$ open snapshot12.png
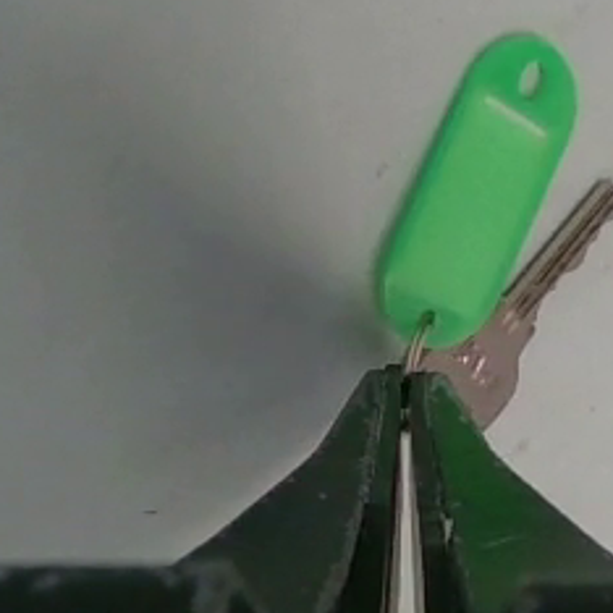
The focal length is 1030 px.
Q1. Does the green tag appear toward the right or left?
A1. Right.

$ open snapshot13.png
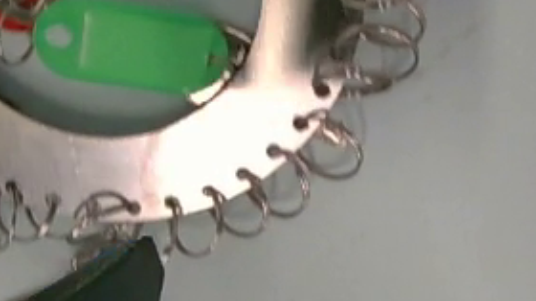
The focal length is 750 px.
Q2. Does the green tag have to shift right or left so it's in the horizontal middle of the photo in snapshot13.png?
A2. Right.

